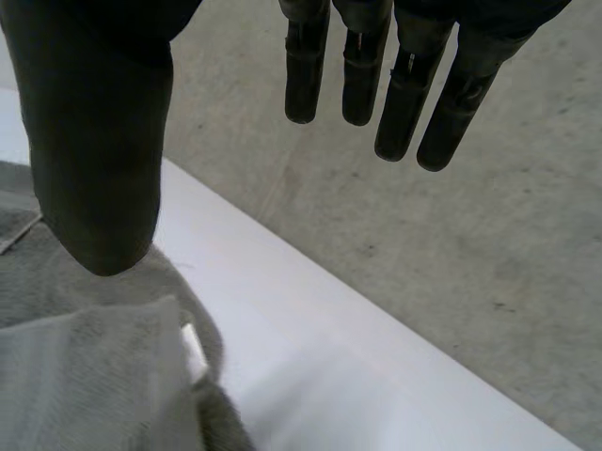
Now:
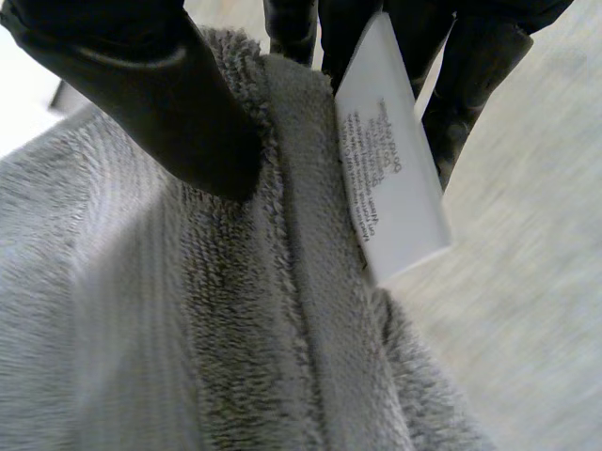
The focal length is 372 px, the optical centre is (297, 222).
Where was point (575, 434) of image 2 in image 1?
out of view
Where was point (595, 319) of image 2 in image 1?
out of view
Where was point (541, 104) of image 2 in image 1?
out of view
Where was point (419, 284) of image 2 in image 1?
[484, 219]
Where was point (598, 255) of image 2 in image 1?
out of view
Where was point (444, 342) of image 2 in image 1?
[520, 279]
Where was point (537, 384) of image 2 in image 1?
out of view
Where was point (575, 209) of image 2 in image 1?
out of view
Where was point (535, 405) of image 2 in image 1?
out of view
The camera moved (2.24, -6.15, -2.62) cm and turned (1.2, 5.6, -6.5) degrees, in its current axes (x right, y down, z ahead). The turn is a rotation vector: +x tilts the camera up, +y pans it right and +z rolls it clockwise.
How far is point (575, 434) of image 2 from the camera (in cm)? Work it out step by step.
In image 1: out of view, so can't triangulate
Depth ≈ 49.6 cm
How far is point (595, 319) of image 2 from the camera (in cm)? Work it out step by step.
In image 1: out of view, so can't triangulate
Depth ≈ 48.6 cm
